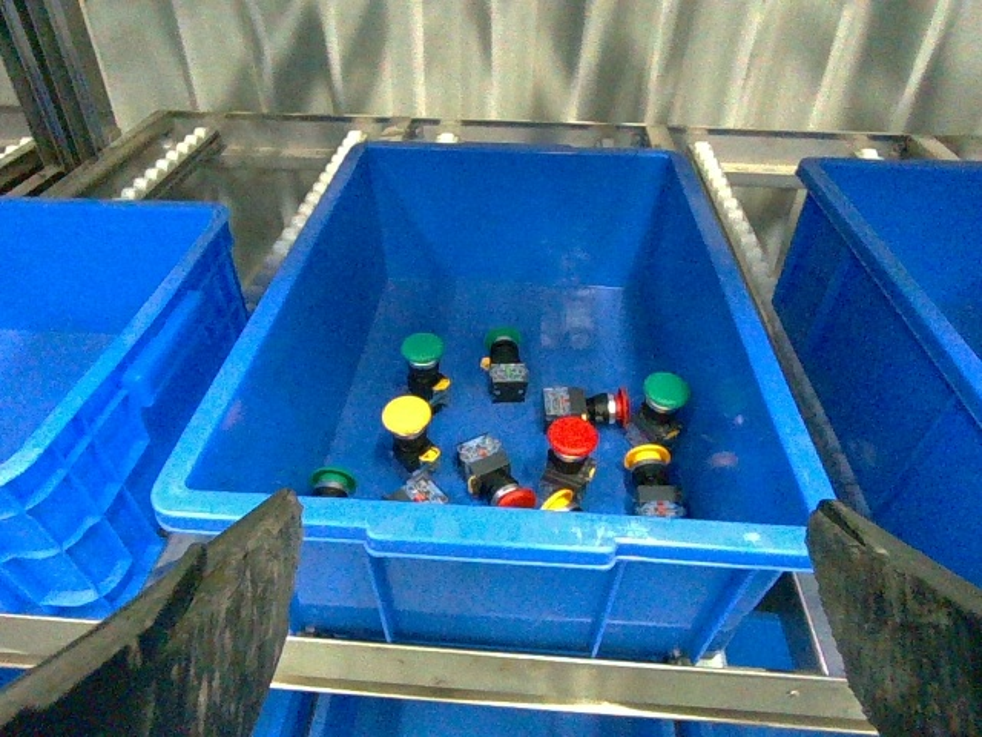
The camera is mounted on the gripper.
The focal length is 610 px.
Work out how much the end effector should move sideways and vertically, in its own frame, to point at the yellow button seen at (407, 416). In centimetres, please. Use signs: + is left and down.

[+7.8, +21.8]

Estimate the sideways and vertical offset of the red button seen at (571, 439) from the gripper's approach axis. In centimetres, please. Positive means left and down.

[-5.6, +21.8]

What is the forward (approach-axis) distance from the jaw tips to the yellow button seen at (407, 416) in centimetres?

35.2

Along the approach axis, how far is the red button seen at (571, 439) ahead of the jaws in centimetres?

32.0

